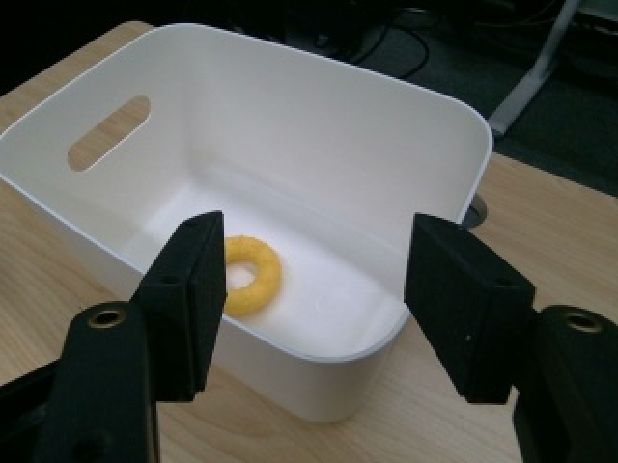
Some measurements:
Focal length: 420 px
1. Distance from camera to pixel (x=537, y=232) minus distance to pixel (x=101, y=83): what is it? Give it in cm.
8.6 cm.
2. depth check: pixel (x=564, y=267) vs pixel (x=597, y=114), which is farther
Pixel (x=597, y=114).
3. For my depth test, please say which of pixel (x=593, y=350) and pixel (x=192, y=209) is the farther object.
Pixel (x=192, y=209).
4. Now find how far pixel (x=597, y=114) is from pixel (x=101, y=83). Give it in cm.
162.9 cm.
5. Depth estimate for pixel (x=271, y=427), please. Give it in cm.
28.1 cm.
